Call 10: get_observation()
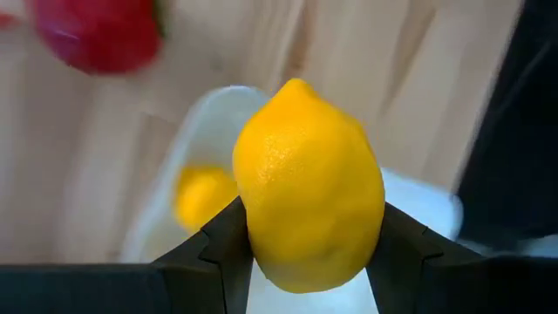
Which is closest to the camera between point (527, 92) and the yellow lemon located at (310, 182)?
yellow lemon located at (310, 182)
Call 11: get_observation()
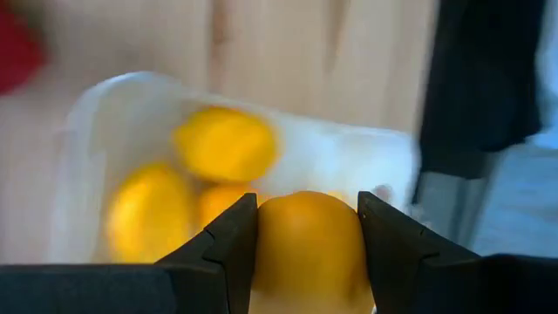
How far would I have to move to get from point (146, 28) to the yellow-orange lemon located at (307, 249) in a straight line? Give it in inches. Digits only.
7.0
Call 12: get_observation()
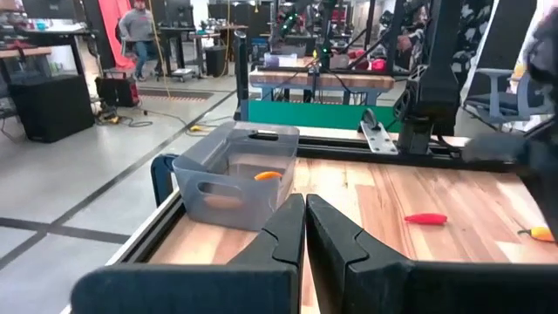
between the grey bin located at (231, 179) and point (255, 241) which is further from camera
grey bin located at (231, 179)
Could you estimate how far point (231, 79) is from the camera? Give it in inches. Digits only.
214.6
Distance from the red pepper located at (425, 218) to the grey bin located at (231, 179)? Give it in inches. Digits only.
10.4
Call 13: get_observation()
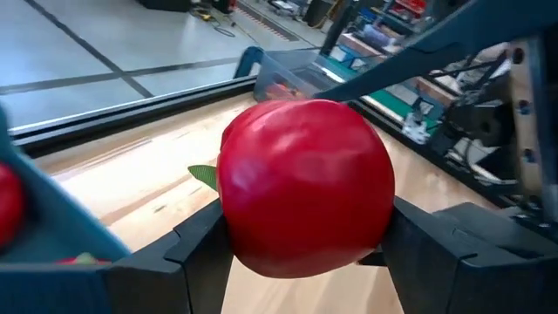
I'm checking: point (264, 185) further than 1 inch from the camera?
Yes
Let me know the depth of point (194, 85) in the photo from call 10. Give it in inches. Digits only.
8.1
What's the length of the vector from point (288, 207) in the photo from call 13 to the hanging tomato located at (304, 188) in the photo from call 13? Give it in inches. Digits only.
0.3
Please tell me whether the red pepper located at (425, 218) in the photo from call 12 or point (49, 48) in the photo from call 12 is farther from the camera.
point (49, 48) in the photo from call 12
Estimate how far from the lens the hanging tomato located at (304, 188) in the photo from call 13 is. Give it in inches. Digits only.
3.1
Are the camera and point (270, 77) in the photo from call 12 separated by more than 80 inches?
No
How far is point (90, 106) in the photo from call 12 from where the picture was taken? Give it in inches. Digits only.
129.6
